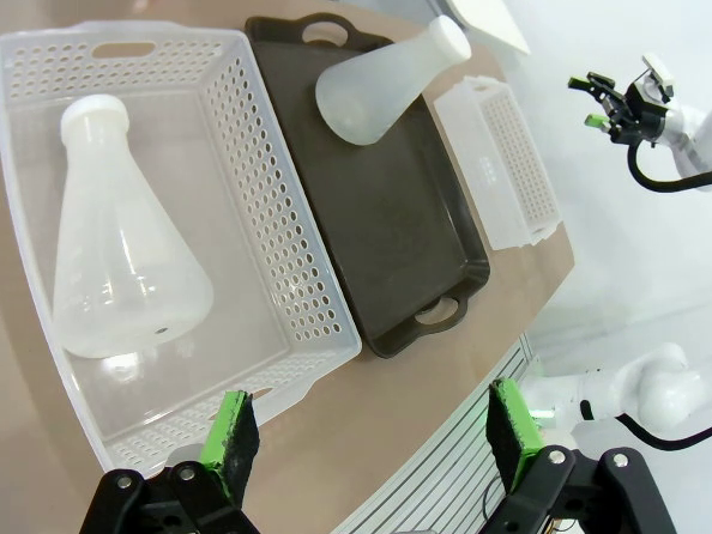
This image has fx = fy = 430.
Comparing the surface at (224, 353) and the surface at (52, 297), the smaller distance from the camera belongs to the surface at (52, 297).
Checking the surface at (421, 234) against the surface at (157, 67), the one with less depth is the surface at (157, 67).
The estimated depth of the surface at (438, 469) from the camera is 694 millimetres.
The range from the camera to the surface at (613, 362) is 1570 millimetres.
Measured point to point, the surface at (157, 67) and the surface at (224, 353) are 244 millimetres apart.
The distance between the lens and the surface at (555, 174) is 1475 millimetres.
